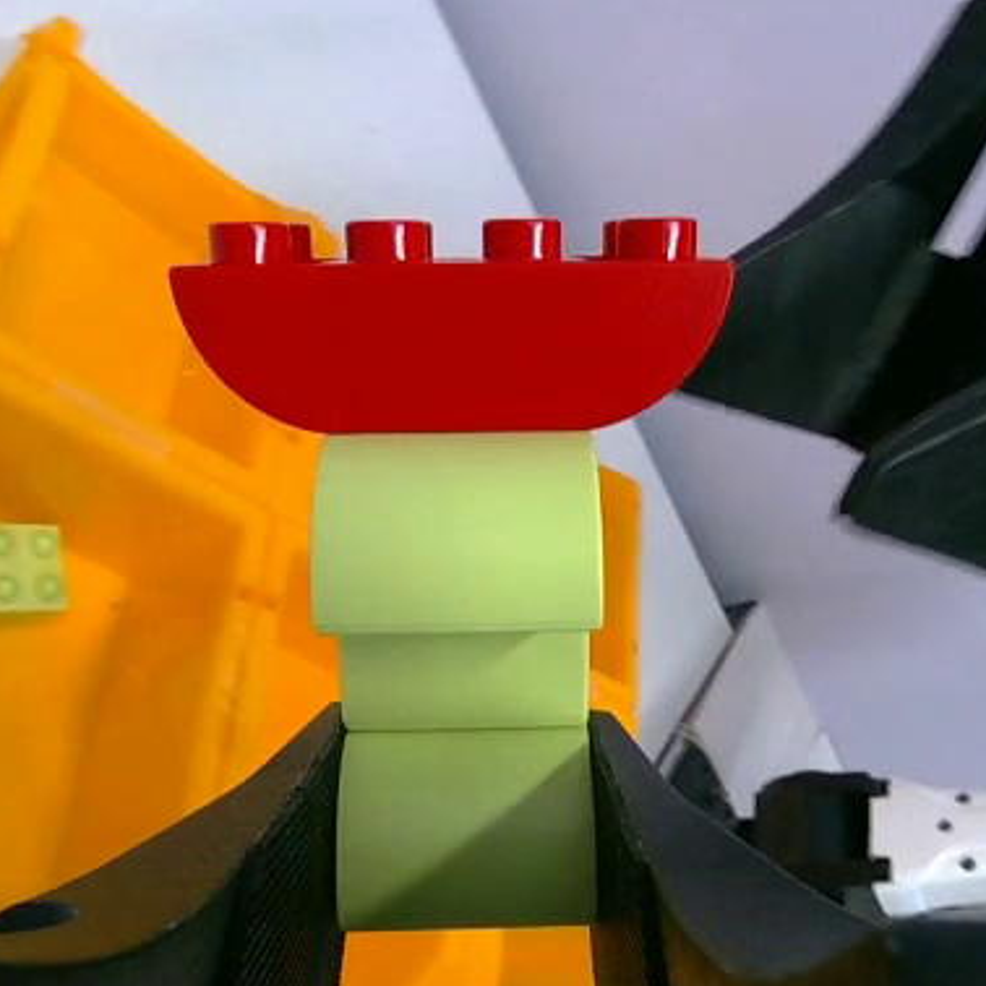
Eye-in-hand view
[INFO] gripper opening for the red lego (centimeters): 1.8
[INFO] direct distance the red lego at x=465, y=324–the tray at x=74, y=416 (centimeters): 24.7
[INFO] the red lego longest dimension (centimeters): 6.0
